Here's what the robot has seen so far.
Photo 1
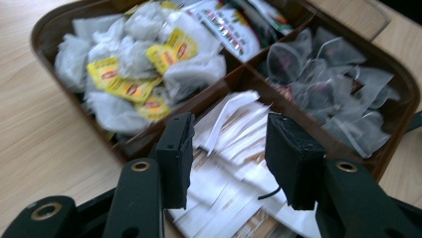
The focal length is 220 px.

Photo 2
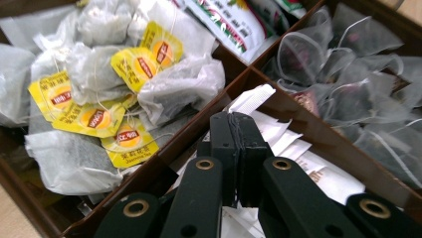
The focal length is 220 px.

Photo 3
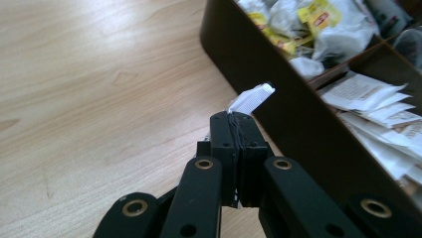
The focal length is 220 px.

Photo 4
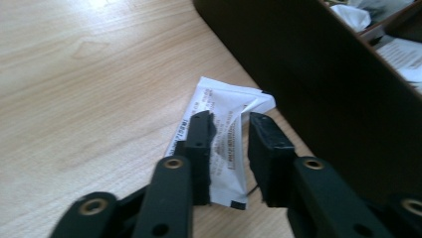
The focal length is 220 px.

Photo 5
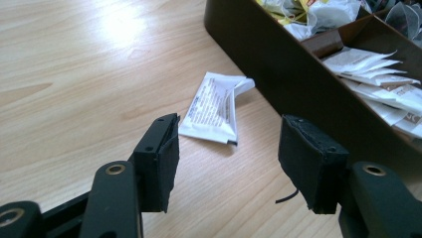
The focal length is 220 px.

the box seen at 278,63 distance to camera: 16.5 centimeters
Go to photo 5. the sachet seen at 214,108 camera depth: 17.2 centimeters
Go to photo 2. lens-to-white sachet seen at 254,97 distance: 10.8 centimeters
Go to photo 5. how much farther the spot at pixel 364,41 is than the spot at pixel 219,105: 4.6 centimeters
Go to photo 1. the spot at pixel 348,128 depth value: 18.4 centimeters
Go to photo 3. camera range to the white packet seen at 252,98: 11.0 centimeters
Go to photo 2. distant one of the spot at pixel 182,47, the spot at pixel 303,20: The spot at pixel 303,20
